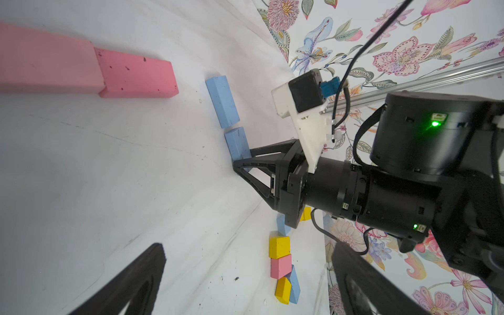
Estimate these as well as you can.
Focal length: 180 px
Which is farther from the fingertips of the gripper in this image, the long pink block at (48, 62) or the blue block at (218, 85)?
A) the long pink block
B) the blue block
Answer: B)
To get to the long pink block at (48, 62), must the yellow block at (279, 243) move right or left in the picture?
A) left
B) right
Answer: A)
Using the yellow block at (279, 243) as the baseline, is the long pink block at (48, 62) farther from the camera or closer to it?
A) farther
B) closer
Answer: B)
Toward the long pink block at (48, 62), does the yellow block at (279, 243) need to move up or down in the image?
A) down
B) up
Answer: B)
